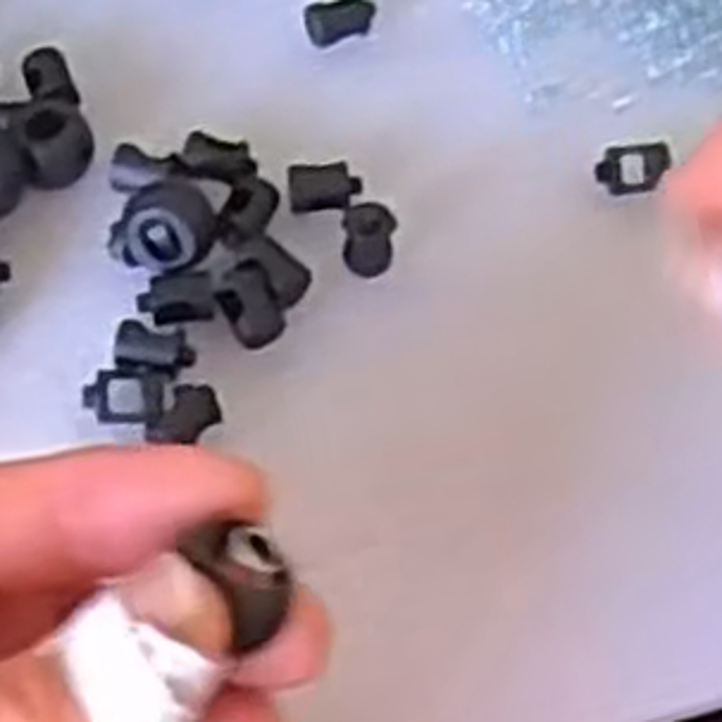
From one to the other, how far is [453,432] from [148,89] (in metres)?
0.100

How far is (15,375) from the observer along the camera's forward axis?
31.7 centimetres

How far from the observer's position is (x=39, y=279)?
1.071 feet

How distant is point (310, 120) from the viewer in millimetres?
353

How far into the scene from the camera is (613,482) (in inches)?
11.92

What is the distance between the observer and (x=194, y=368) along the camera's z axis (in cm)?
31.8

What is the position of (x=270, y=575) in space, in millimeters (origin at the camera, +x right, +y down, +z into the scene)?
(-12, 27, 219)

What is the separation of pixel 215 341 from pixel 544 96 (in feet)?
0.295

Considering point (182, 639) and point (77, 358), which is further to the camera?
point (77, 358)

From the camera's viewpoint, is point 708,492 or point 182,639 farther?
point 708,492

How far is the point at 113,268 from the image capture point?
32.7 cm

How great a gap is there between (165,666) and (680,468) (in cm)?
12.7

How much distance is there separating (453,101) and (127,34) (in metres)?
0.070

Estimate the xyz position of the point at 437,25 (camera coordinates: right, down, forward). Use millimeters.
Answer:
(16, -72, 368)

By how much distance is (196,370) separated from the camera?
1.044 ft

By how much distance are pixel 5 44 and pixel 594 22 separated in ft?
0.408

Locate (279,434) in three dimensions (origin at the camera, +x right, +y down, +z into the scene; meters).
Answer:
(-0.015, 0.013, 0.313)

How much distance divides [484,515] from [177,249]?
0.078 metres

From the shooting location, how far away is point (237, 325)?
1.056 feet

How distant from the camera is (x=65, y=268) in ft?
1.075
